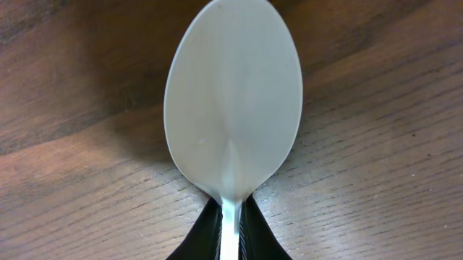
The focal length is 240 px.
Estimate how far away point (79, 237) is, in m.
0.106
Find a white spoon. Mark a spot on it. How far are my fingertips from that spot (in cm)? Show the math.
Where the fingertips would meet: pixel (228, 215), depth ≈ 9.5 cm
White spoon: pixel (234, 97), depth ≈ 6.9 cm
Forward = object depth - fingertip depth = 6.9 - 9.5 = -2.6 cm
Right of the fingertips ≈ 0.2 cm
Down from the fingertips ≈ -4.4 cm
Straight-line distance = sqrt(forward^2 + right^2 + down^2) = sqrt((-2.6)^2 + 0.2^2 + (-4.4)^2) = 5.1 cm
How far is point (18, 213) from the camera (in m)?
0.098
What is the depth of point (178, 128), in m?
0.075
